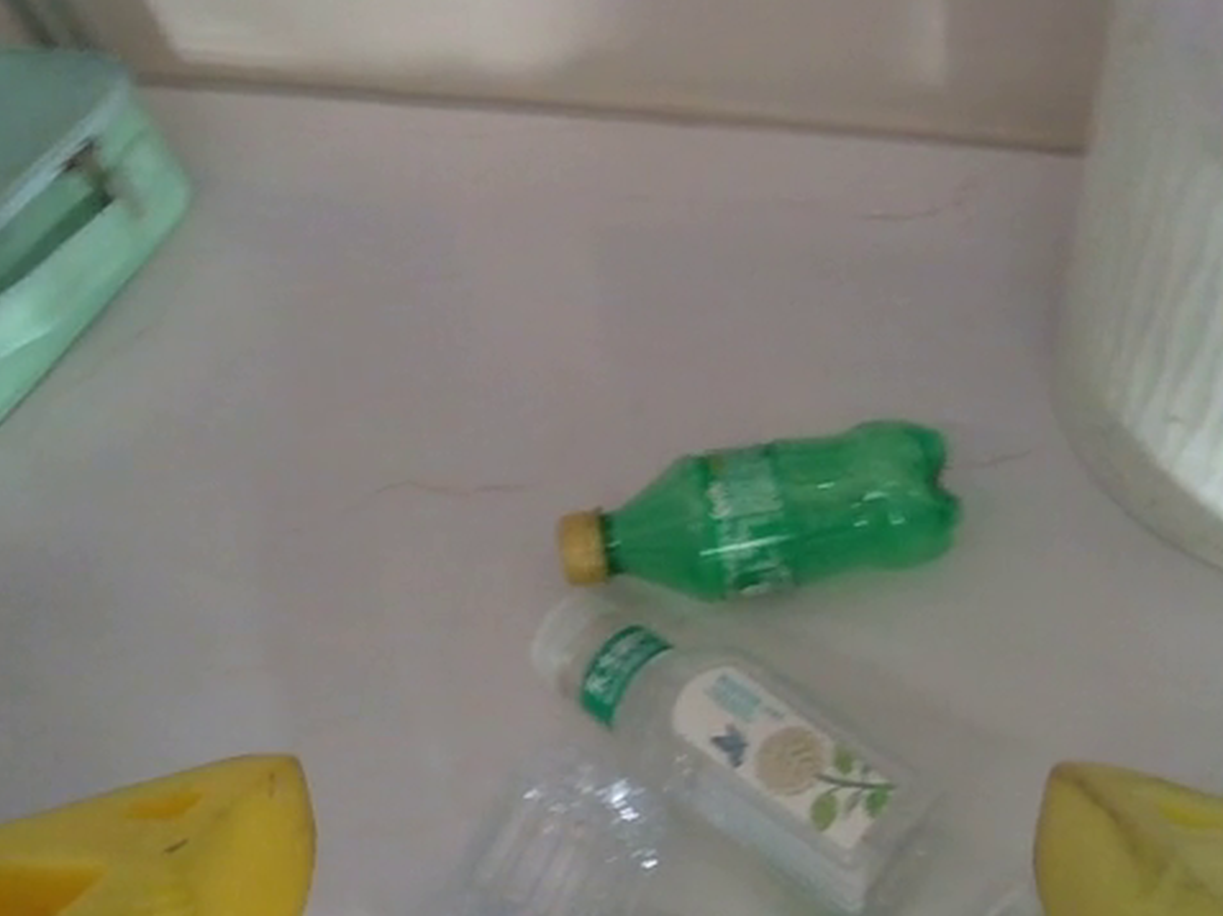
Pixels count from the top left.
**Going by the picture alone, is the green bottle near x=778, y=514 up or down from the pale green box near x=14, y=186? One word.**
Down

**When the green bottle is moved to the pale green box near x=14, y=186, does it go right or left in the photo?**
Left

**Would the green bottle be narrow enough to fit between fingers spread 5 inches apart? (yes/no)**
Yes

